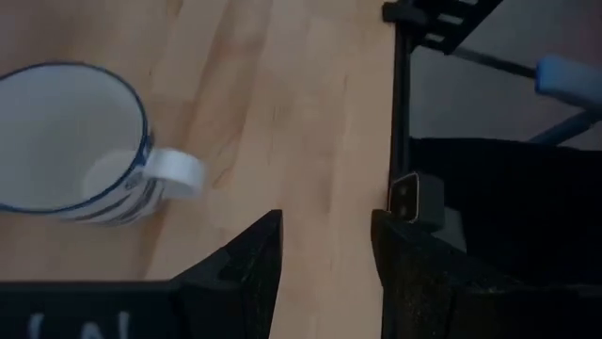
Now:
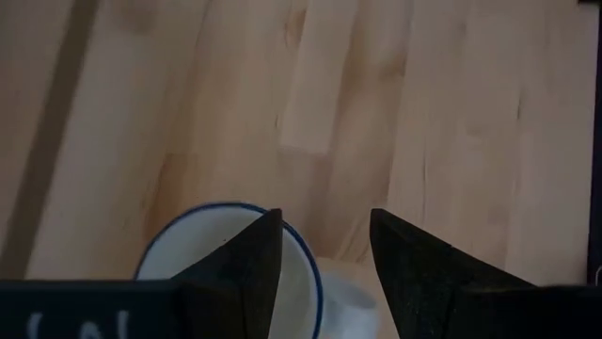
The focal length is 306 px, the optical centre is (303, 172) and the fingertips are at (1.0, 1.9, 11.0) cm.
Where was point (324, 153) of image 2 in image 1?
[190, 100]
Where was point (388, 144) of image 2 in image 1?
[245, 98]
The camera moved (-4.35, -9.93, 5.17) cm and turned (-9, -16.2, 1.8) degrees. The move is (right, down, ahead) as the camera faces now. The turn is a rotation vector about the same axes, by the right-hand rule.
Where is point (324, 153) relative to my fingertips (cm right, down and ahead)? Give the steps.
Same point in image 1: (190, 100)
Lens distortion: small
With the camera's turn undone = (190, 100) rotated by (9, 16.2, -1.8) degrees = (275, 55)
Parallax in y = 55 - 153 = -98 px
Pixels from centre = 55 - 172 = -117 px
Depth = (focal length × move down - pixels from centre × move ahead) / parallax = (306 × (-9.93) - (-117) × 5.17) / (-98) = (-3038.58 - (-604.89)) / (-98) = -2433.69 / (-98) = 24.8 cm
Right of the camera = (x - centre x) × depth / focal length = (324 - 303) × 24.8 / 306 = 1.7 cm
Down from the camera = (y - centre y) × depth / focal length = (153 - 172) × 24.8 / 306 = -1.5 cm
From the fingertips = (right, down, depth) - fingertips = (1.7, -1.5, 24.8) - (1.0, 1.9, 11.0) = (0.7, -3.4, 13.8) cm
Between the fingers? no
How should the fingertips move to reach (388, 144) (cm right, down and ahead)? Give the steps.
Same point in image 1: (245, 98)
Lens distortion: small
With the camera's turn undone = (245, 98) rotated by (9, 16.2, -1.8) degrees = (329, 46)
Parallax in y = 46 - 144 = -98 px
Pixels from centre = 46 - 172 = -126 px
Depth = (focal length × move down - pixels from centre × move ahead) / parallax = (306 × (-9.93) - (-126) × 5.17) / (-98) = (-3038.58 - (-651.42)) / (-98) = -2387.16 / (-98) = 24.4 cm
Right of the camera = (x - centre x) × depth / focal length = (388 - 303) × 24.4 / 306 = 6.8 cm
Down from the camera = (y - centre y) × depth / focal length = (144 - 172) × 24.4 / 306 = -2.2 cm
From the fingertips = (right, down, depth) - fingertips = (6.8, -2.2, 24.4) - (1.0, 1.9, 11.0) = (5.8, -4.1, 13.4) cm
Between the fingers? no
